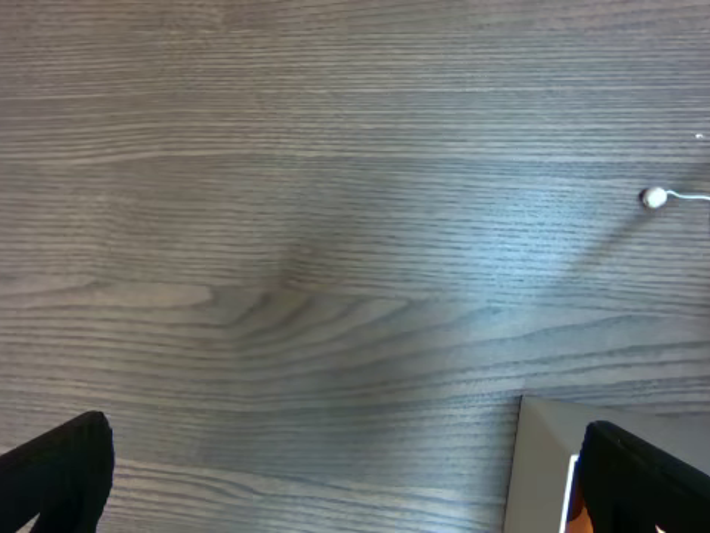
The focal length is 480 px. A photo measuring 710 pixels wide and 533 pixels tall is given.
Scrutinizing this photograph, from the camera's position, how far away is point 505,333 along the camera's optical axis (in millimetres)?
300

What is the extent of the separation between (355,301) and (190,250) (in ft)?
0.383

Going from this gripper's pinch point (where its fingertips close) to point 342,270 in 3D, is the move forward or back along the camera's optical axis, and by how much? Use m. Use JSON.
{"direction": "forward", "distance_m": 0.216}

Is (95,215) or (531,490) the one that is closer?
(531,490)

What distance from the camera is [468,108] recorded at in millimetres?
302

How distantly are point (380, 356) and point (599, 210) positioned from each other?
0.531 ft

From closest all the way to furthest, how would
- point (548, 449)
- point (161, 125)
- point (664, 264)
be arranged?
1. point (548, 449)
2. point (664, 264)
3. point (161, 125)

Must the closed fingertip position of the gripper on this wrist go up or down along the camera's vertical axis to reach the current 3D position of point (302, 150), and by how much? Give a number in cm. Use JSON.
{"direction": "up", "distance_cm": 11.0}

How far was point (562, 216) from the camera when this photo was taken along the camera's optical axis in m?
0.296

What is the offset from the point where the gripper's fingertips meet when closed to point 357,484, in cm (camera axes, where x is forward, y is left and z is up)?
(21.5, -0.3, -10.8)

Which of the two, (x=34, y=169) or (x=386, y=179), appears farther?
(x=34, y=169)

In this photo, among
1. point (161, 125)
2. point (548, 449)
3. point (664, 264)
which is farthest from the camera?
point (161, 125)

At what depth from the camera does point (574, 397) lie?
296 mm

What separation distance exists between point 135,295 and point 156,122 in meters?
0.119

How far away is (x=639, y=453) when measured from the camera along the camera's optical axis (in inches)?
3.08

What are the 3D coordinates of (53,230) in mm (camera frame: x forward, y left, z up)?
(332, 211, 25)

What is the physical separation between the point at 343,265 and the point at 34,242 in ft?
0.724

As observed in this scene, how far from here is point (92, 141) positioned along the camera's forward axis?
0.329 m

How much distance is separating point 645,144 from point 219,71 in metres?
0.274

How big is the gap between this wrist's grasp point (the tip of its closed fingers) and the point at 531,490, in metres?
0.205

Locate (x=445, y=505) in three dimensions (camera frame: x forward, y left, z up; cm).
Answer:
(30.5, -5.8, -15.2)

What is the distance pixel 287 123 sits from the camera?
314 mm

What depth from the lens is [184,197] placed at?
32.2 centimetres

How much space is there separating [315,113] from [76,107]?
0.558 ft

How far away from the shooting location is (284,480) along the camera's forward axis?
1.035 ft

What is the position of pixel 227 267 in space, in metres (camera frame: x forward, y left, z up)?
(0.319, 0.085, -0.001)

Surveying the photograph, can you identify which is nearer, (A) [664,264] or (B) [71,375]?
(A) [664,264]
